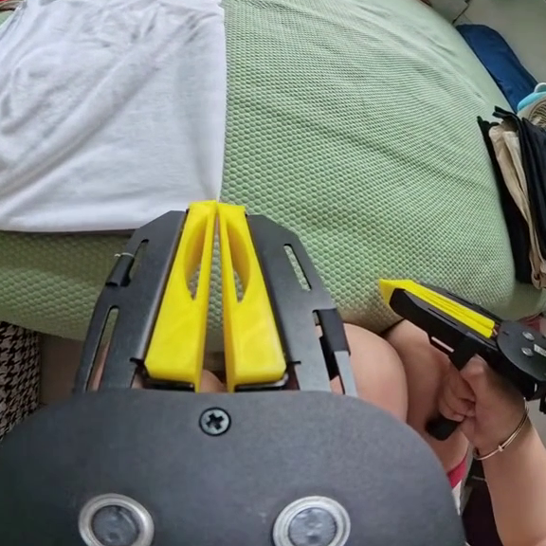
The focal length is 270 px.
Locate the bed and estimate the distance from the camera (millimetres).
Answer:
[368, 137], 328 mm
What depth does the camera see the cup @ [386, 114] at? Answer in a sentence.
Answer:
I can't spot any cup.
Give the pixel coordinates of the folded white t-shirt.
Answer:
[83, 103]
